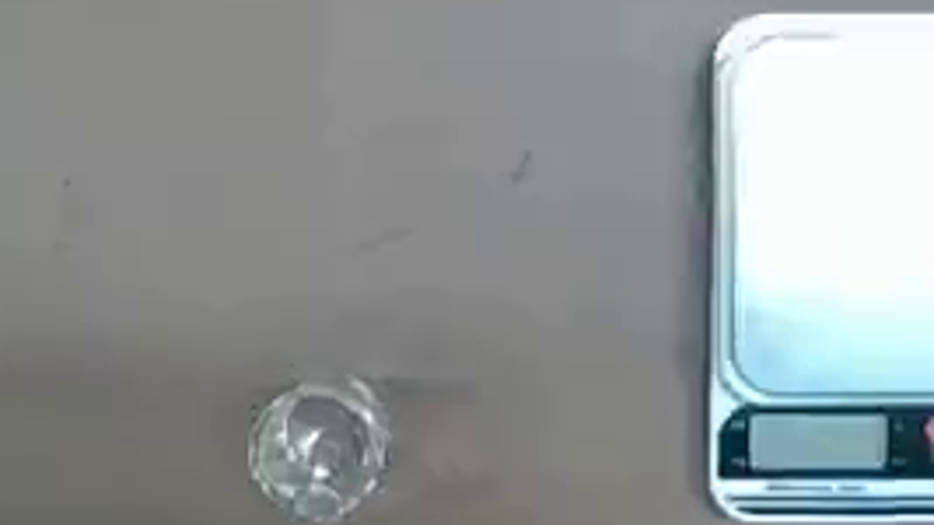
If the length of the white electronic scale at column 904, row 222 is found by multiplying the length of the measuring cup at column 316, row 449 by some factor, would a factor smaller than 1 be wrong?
yes
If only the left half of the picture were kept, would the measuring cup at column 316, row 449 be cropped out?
no
